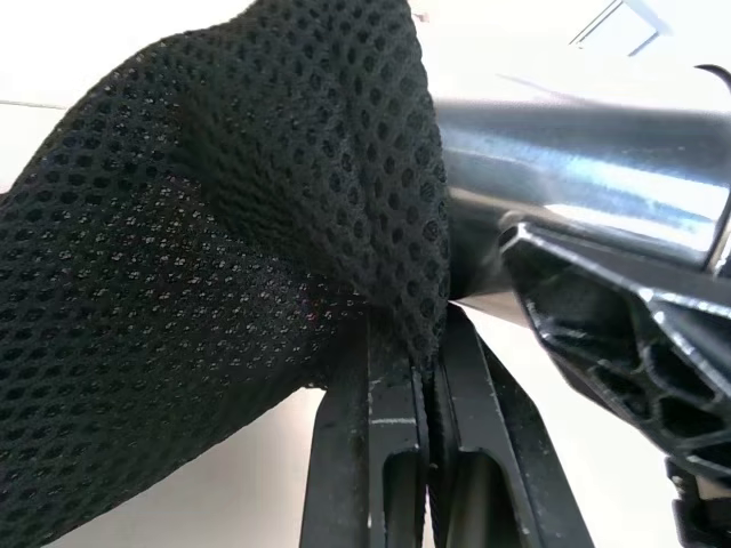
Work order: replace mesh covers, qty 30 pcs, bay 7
Q1. The point at (x=86, y=371) or the point at (x=671, y=167), farther from camera? Answer in a sentence.
A1. The point at (x=86, y=371) is the more distant one.

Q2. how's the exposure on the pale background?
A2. very bright, washed out in places

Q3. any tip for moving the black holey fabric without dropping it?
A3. keep the jaws closed on the pinched part

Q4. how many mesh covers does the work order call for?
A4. 30 pcs

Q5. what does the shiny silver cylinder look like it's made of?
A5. polished metal, maybe steel

Q6. Let me know the depth of the point at (x=18, y=349). Tell me briefly.
A6. Around 3.6 in.

Q7. Need the farther of the spot @ (x=206, y=285) and the point at (x=537, y=315) from the camera. Tell me briefly.
A7. The spot @ (x=206, y=285), I'd say.

